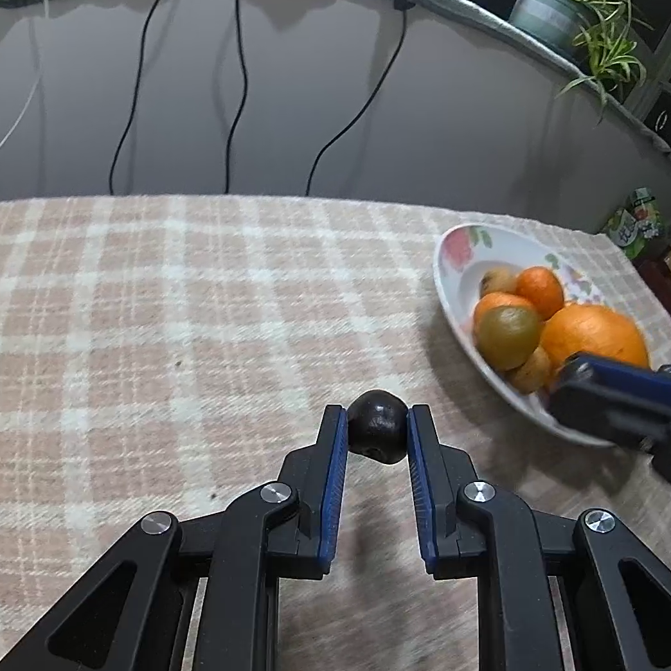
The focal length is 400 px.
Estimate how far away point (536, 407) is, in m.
0.209
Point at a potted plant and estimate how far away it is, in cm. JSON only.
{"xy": [572, 11], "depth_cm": 41.4}
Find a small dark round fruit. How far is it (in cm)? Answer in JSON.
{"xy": [377, 432], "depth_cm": 12.1}
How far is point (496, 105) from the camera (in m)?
0.481
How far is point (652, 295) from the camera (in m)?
0.444
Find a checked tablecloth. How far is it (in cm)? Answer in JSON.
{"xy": [128, 339], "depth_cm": 15.2}
